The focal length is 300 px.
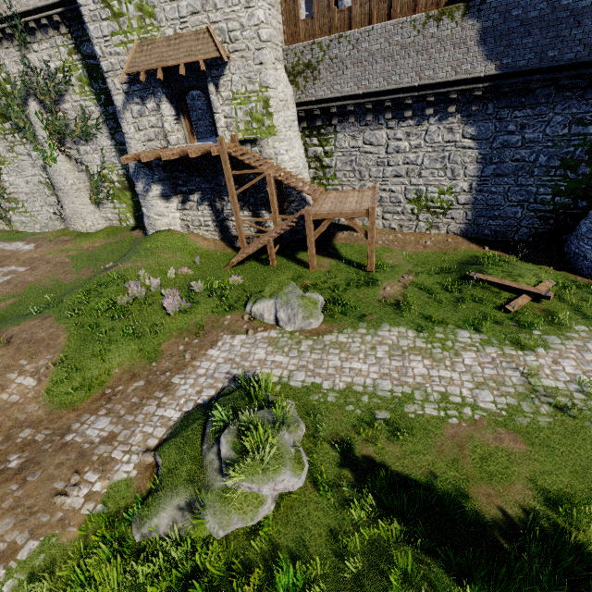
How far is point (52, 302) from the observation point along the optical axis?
13773mm

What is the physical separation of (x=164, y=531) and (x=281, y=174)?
1620 centimetres

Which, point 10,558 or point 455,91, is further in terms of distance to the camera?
point 455,91

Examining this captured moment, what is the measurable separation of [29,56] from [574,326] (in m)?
33.9

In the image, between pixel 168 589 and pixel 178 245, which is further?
pixel 178 245

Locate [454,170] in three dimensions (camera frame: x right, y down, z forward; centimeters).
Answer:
(831, -657, 1551)

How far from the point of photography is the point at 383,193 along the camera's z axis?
58.4 ft

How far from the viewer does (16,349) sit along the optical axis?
450 inches

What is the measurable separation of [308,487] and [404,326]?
22.0 ft

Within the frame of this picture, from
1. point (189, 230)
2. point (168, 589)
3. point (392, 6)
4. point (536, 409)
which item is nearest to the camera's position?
point (168, 589)

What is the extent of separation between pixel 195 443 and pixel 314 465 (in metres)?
3.12

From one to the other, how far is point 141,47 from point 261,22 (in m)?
6.49

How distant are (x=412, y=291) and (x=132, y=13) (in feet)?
63.4

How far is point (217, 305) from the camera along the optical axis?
1409cm

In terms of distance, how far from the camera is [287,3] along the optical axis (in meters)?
15.4

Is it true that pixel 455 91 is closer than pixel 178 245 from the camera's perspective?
Yes

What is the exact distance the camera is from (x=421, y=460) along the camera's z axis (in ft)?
23.8

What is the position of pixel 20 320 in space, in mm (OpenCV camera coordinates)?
(-12587, 1121, 13539)

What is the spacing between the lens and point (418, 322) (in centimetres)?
1142

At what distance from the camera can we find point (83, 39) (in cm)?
1853

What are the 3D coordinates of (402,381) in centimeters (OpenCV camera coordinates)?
(336, 269, 932)

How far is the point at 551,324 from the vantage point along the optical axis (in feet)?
35.3

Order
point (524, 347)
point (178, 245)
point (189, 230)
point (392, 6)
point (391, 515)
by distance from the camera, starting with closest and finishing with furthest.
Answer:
1. point (391, 515)
2. point (524, 347)
3. point (392, 6)
4. point (178, 245)
5. point (189, 230)
